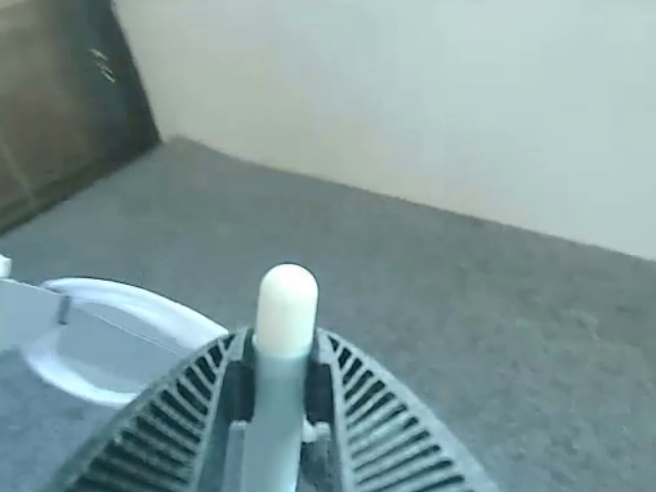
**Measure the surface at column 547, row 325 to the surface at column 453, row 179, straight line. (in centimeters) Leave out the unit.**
17.4

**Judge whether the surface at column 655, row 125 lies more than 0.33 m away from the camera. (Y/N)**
Y

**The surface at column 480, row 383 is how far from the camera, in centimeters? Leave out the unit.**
40.9

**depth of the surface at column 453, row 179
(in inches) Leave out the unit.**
21.9

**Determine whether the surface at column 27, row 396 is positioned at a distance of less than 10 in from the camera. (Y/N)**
N

